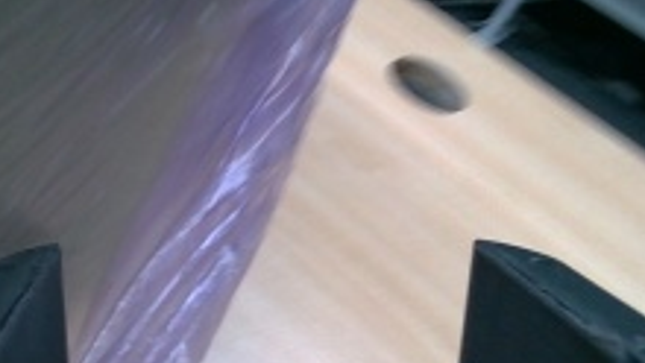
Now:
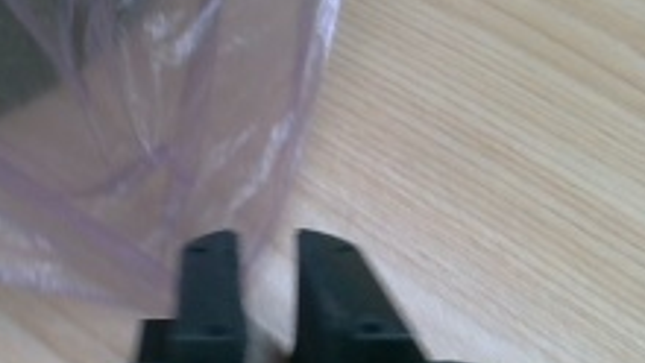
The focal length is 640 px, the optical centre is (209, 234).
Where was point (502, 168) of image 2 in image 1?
out of view
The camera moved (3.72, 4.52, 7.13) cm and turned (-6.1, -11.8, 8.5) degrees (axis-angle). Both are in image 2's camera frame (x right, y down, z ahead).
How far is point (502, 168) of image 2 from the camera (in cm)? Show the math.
Same point in image 1: out of view, so can't triangulate
Depth ≈ 13.9 cm
